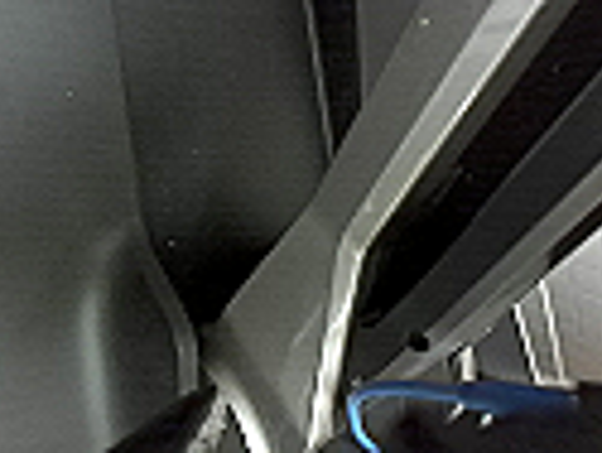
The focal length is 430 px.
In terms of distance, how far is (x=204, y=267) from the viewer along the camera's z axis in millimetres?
287

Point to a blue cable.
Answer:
(426, 392)

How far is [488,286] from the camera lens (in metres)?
0.145

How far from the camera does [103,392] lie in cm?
21.4

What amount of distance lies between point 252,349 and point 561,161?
142 mm

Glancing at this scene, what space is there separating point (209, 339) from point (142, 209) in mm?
81

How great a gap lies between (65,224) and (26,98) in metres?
0.060

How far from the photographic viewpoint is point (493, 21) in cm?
12.5

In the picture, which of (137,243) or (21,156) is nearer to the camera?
(21,156)

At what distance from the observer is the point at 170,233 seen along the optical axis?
27.0cm

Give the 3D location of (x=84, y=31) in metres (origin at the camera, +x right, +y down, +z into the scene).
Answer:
(-0.107, -0.096, 0.207)

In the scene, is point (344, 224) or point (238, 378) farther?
point (238, 378)

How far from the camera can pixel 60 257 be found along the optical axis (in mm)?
204

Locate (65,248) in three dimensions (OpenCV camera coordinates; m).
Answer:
(-0.117, 0.011, 0.205)

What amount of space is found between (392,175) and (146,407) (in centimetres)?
16.9

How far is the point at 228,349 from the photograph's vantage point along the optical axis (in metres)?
0.208

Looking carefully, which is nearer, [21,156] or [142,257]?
[21,156]

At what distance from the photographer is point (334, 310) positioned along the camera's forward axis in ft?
0.584
